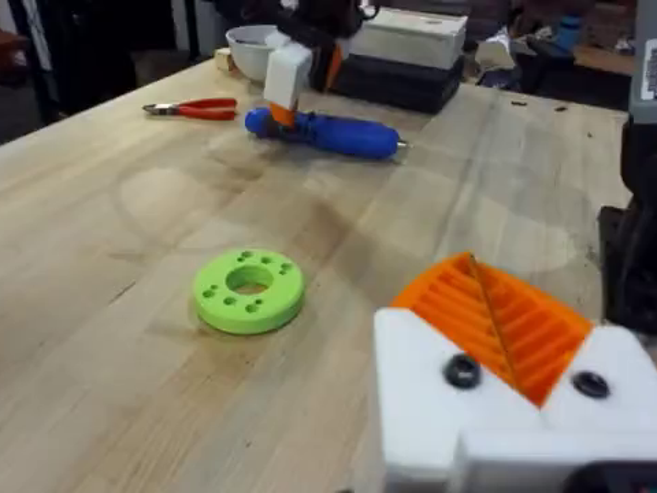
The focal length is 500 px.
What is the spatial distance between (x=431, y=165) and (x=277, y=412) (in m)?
0.411

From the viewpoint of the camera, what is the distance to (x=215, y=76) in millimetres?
888

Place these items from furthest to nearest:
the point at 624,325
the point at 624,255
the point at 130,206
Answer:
the point at 130,206
the point at 624,255
the point at 624,325

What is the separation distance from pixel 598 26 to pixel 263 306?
6.117 ft

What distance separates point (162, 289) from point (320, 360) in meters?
0.153

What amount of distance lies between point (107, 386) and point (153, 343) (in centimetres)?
4.5

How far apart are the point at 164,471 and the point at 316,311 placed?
0.164 meters

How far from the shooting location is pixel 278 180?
1.936ft

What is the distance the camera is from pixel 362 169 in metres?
0.622

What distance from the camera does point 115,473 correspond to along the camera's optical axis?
0.294 m

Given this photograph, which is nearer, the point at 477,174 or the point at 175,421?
the point at 175,421

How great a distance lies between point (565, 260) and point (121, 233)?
43.4cm

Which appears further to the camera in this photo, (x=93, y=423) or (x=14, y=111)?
(x=14, y=111)

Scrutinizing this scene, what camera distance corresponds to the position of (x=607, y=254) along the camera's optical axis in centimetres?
47.4

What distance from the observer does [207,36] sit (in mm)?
2599

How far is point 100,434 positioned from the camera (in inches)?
12.33

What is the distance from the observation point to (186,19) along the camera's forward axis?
244.4 cm

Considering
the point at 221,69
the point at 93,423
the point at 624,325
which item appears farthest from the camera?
the point at 221,69

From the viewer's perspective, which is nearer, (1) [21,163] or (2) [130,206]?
(2) [130,206]

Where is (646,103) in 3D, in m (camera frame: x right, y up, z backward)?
(0.248, 0.111, -0.379)

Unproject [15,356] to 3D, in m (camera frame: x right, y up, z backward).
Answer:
(-0.221, -0.078, -0.362)

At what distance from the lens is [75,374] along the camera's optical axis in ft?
1.151

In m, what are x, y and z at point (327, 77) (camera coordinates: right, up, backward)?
(0.000, 0.206, -0.610)
